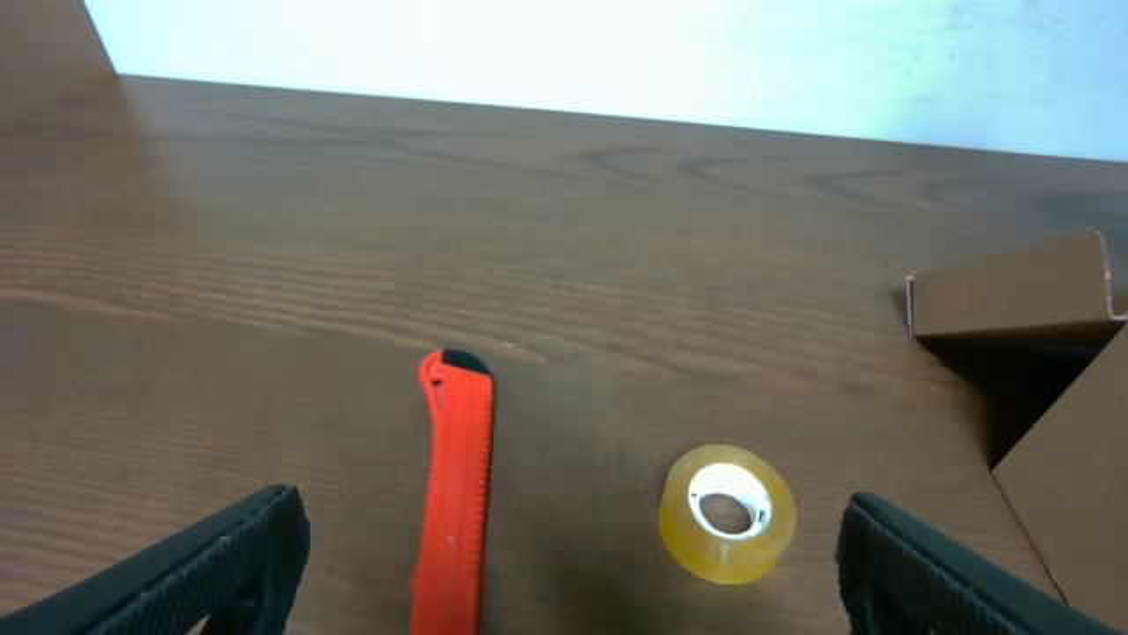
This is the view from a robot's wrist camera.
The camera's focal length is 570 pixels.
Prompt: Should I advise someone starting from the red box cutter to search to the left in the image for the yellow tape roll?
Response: no

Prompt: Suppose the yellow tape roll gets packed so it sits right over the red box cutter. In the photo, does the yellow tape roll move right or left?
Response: left

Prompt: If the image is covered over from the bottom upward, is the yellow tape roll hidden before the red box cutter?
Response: yes

